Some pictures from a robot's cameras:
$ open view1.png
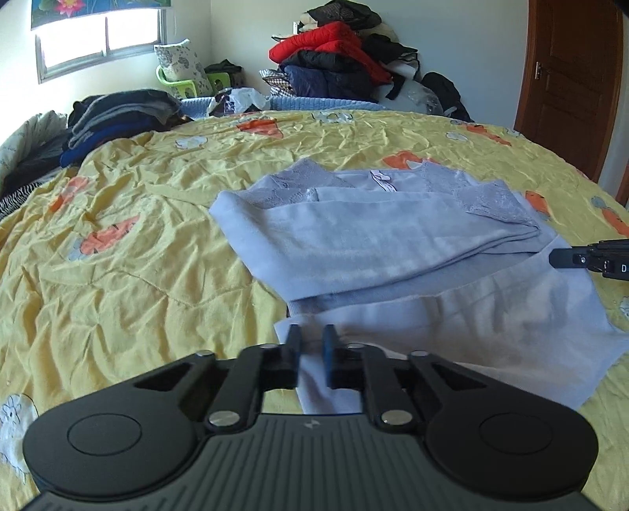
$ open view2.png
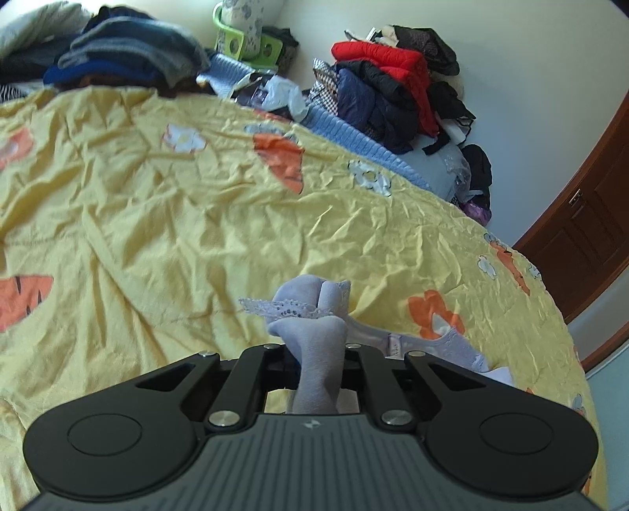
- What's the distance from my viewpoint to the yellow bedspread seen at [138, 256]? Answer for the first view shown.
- 23.5 cm
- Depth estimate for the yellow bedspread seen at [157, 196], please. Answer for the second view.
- 24.4 cm
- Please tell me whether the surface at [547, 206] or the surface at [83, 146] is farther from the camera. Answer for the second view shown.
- the surface at [547, 206]
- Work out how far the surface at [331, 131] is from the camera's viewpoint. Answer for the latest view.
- 65.3 cm
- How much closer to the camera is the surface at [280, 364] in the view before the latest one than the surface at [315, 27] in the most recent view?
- 170.8 cm
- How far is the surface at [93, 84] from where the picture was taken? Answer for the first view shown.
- 128.3 cm
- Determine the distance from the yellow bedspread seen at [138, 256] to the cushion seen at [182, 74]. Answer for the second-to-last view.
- 199.4 cm
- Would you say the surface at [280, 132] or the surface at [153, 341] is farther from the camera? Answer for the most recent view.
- the surface at [280, 132]
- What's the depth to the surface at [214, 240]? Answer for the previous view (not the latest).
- 25.6 cm
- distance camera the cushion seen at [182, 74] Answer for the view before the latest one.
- 158.2 cm
